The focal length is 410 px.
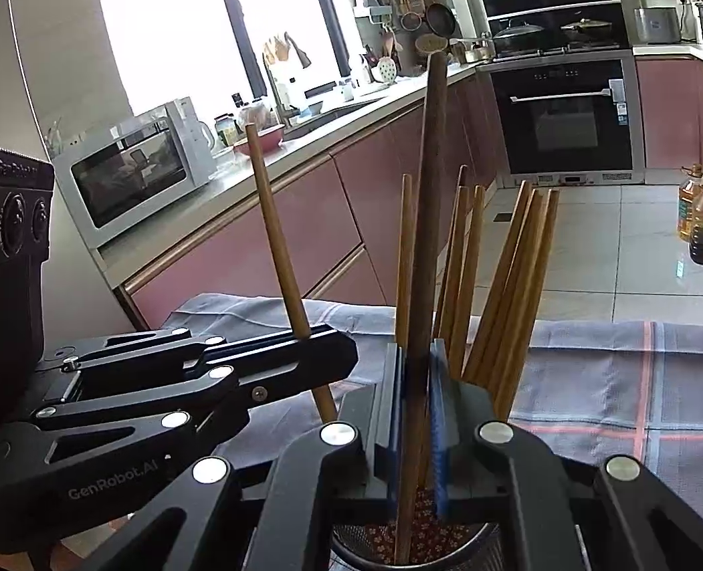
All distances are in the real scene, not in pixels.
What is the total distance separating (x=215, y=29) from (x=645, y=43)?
7.174 feet

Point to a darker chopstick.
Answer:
(433, 194)

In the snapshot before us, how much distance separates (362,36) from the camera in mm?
2080

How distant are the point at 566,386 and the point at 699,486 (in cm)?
13.2

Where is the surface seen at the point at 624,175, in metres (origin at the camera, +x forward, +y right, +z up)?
(1.862, 1.508, 0.602)

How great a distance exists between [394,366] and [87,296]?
674mm

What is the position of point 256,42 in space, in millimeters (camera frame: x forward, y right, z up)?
(1708, -501, 1156)

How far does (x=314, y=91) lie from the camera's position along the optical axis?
1.83 m

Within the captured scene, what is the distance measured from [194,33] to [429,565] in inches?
74.80

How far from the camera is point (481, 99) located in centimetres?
210.1

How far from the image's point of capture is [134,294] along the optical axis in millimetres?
742

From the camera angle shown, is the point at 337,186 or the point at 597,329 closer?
the point at 597,329

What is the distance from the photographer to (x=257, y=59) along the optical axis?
5.649ft

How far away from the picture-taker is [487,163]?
2.20 metres

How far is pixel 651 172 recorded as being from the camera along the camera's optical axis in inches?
68.82

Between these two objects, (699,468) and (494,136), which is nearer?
(699,468)

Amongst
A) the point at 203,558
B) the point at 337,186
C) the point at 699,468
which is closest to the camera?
the point at 203,558

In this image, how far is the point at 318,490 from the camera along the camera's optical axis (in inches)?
2.65
